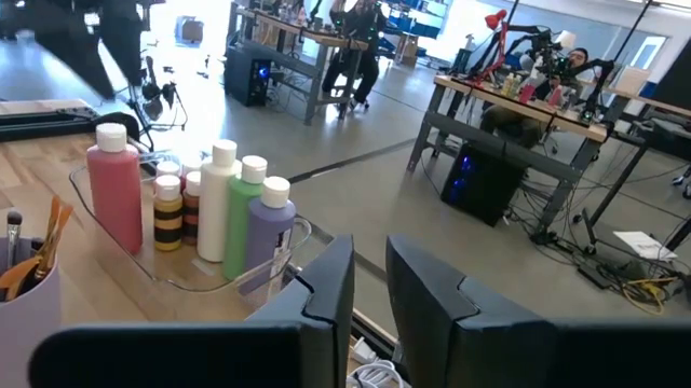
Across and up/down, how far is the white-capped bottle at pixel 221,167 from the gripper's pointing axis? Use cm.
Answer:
The gripper should go 15.3 cm left and 6.1 cm down.
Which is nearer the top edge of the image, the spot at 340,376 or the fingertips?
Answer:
The fingertips are closer to the top edge than the spot at 340,376.
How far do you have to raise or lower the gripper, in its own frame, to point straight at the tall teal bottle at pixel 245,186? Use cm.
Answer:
The up/down move of the end effector in its own frame that lines it up with the tall teal bottle at pixel 245,186 is 7.5 cm down.
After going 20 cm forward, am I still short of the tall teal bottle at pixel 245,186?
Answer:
yep
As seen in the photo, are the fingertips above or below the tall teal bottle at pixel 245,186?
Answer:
In the photo, the fingertips are below the tall teal bottle at pixel 245,186.
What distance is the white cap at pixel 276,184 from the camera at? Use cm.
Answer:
I'd say 35.5 cm.
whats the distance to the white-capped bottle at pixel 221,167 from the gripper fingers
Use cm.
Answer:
Estimated at 33.7 cm.
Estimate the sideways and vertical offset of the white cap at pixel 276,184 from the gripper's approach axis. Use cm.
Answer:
To center the white cap at pixel 276,184 on the tool axis, the gripper moves 7.9 cm left and 6.3 cm down.
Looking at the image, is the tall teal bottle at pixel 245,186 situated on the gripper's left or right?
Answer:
The answer is left.
